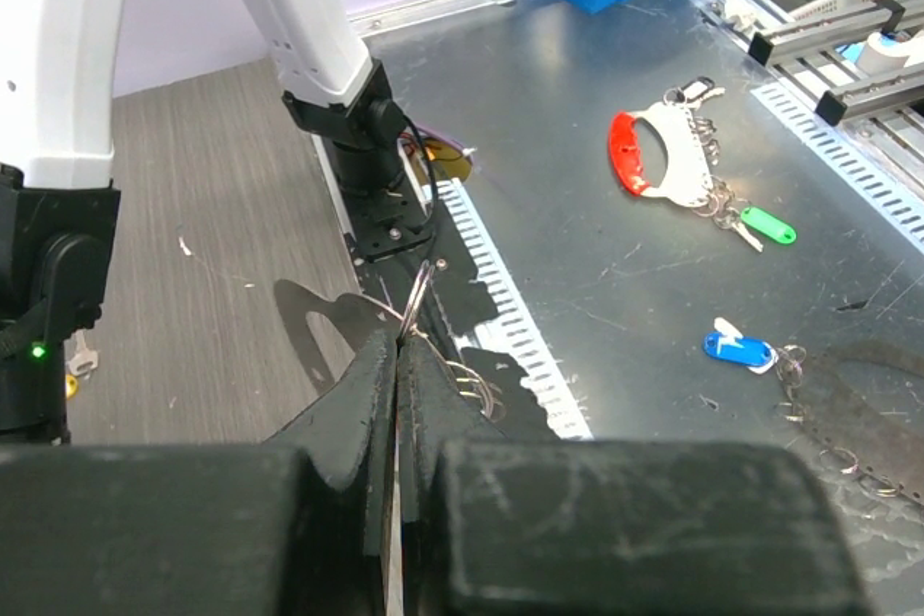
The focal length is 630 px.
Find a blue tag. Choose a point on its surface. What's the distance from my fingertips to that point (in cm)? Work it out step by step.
Where the fingertips would meet: pixel (393, 346), depth ≈ 14.9 cm
Blue tag: pixel (745, 350), depth ≈ 48.7 cm
Forward = object depth − fingertip depth = 48.7 − 14.9 = 33.8 cm
Right of the fingertips ≈ 26.9 cm
Down from the fingertips ≈ 4.4 cm
Total distance = √(forward² + right² + down²) = √(33.8² + 26.9² + 4.4²) = 43.4 cm
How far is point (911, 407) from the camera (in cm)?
45.3
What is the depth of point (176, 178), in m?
0.68
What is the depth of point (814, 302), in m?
0.51
